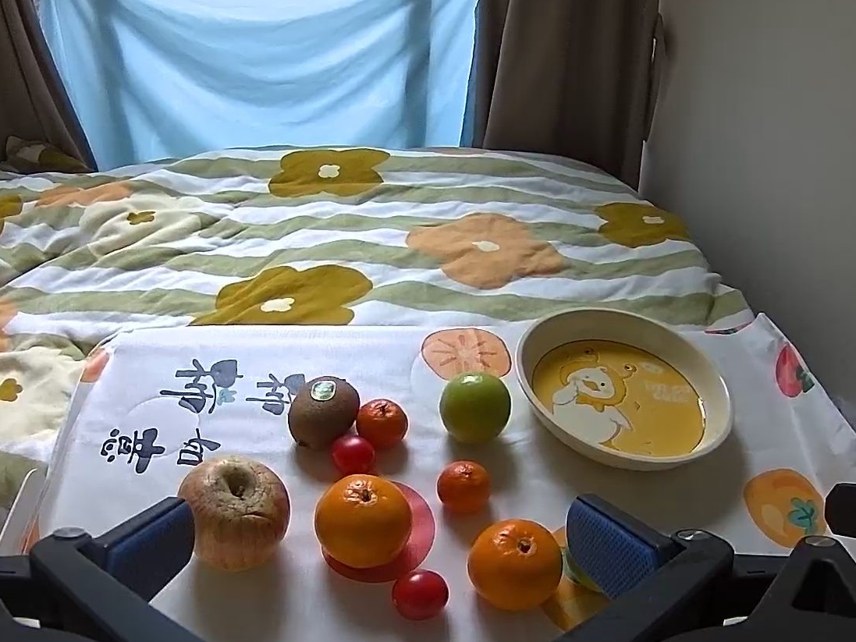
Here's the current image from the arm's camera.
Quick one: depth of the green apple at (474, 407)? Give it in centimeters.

42.2 cm

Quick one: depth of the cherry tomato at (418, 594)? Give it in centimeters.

32.1 cm

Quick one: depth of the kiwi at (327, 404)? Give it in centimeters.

42.7 cm

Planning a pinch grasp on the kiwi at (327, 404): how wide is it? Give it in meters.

0.047 m

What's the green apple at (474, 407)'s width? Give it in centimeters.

5.4 cm

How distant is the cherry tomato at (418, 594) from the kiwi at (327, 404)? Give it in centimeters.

16.1 cm

